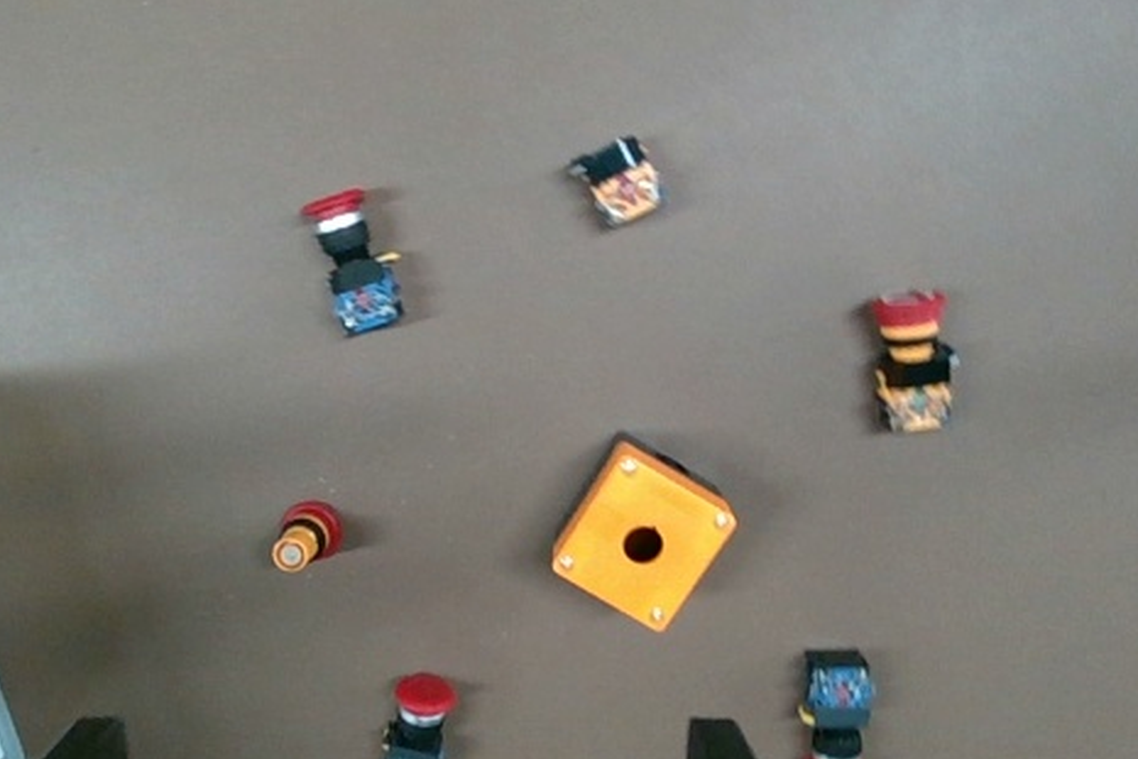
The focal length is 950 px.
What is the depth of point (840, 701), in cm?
55.9
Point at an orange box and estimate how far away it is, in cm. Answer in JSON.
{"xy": [644, 532], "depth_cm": 52.4}
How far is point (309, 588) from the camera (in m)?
0.605
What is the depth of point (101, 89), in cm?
55.0
